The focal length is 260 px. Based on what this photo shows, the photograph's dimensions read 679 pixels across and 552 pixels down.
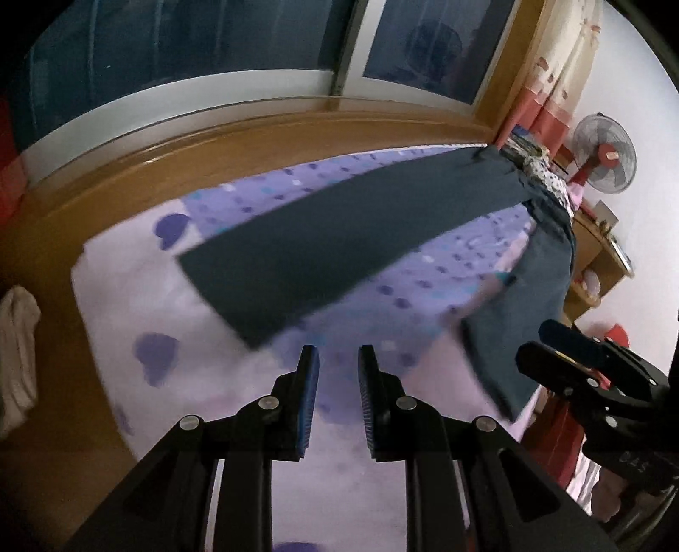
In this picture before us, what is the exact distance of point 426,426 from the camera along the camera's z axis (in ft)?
0.213

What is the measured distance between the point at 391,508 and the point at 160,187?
35.7 centimetres

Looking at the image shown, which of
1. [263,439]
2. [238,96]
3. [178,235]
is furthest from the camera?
[238,96]

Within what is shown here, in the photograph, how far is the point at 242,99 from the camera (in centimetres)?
31.5

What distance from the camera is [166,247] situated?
0.692 feet

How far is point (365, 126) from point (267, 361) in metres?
0.372

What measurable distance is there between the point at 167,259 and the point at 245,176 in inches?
5.81

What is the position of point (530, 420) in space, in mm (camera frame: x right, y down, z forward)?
(197, 133, 182)

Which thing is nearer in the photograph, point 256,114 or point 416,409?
point 416,409

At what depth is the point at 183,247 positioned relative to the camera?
216 millimetres

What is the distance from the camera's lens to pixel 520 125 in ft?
2.525

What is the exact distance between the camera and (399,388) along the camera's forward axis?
8.7 centimetres

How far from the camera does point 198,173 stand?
9.58 inches

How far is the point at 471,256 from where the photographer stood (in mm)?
307

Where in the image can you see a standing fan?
[604,155]

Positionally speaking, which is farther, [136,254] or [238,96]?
[238,96]

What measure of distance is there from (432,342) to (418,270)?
85 millimetres

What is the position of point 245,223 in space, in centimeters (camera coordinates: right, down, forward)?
(-8.9, -6.5, 25.1)
